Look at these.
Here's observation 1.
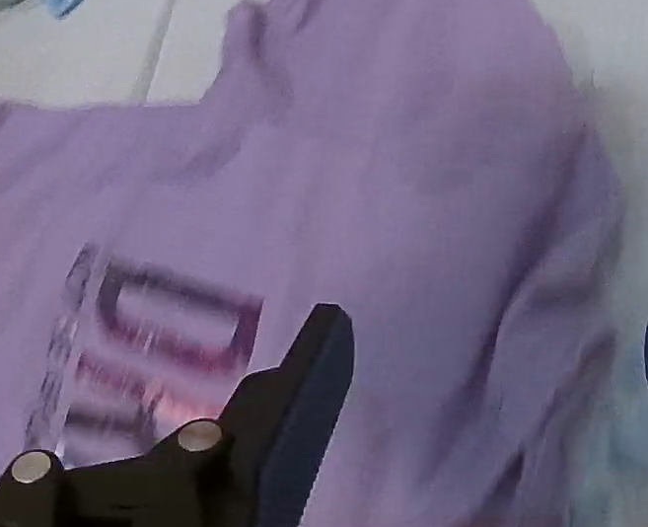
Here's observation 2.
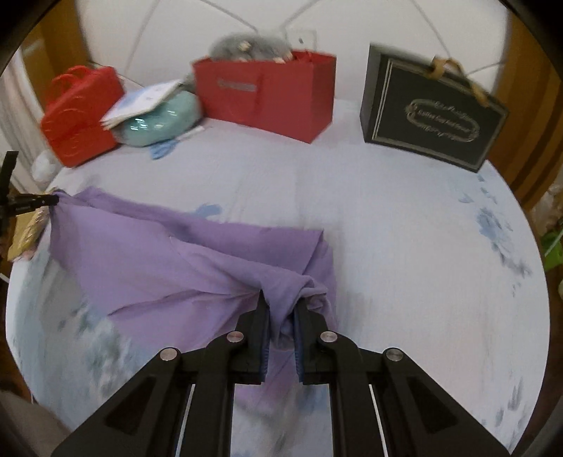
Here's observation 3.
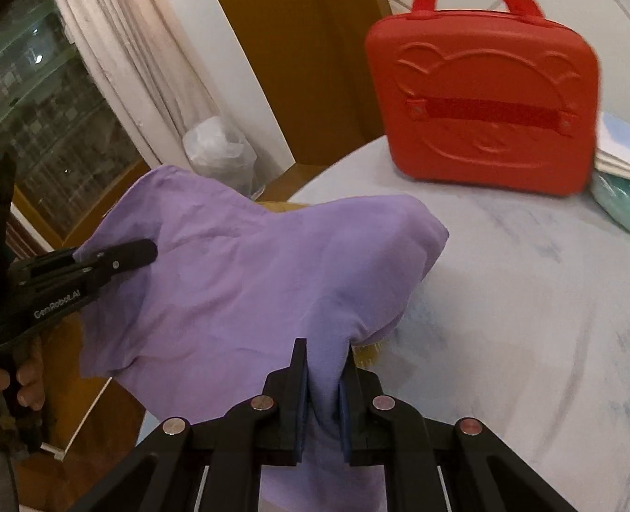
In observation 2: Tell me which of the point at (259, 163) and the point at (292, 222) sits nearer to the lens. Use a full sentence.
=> Between the point at (259, 163) and the point at (292, 222), the one more in the foreground is the point at (292, 222).
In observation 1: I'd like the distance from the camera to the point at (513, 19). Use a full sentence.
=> The point at (513, 19) is at a depth of 22.0 cm.
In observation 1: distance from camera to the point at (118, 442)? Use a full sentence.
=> From where the picture was taken, the point at (118, 442) is about 24.7 cm away.
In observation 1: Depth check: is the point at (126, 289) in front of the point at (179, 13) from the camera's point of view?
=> Yes
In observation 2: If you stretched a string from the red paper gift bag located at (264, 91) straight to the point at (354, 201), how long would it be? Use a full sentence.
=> A string stretched from the red paper gift bag located at (264, 91) to the point at (354, 201) would measure 23.1 cm.
